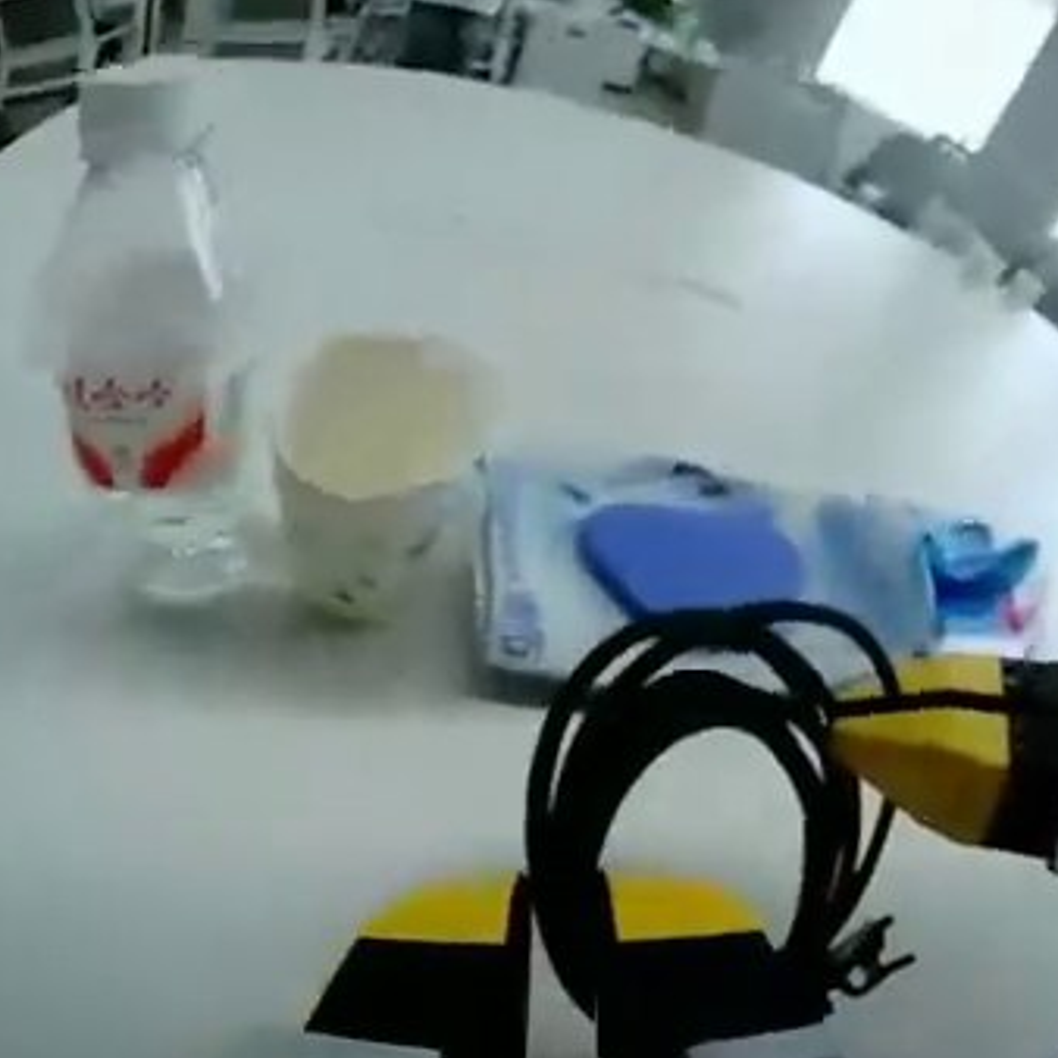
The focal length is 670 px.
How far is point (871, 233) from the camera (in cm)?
84.1
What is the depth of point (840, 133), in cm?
157.1
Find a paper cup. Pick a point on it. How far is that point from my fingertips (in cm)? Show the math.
Where the fingertips would meet: pixel (524, 848), depth ≈ 12.4 cm
Paper cup: pixel (380, 442), depth ≈ 18.3 cm
Forward = object depth - fingertip depth = 18.3 - 12.4 = 5.9 cm
Right of the fingertips ≈ -4.2 cm
Down from the fingertips ≈ -9.3 cm
Total distance = sqrt(forward^2 + right^2 + down^2) = sqrt(5.9^2 + (-4.2)^2 + (-9.3)^2) = 11.8 cm
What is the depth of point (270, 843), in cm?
18.3
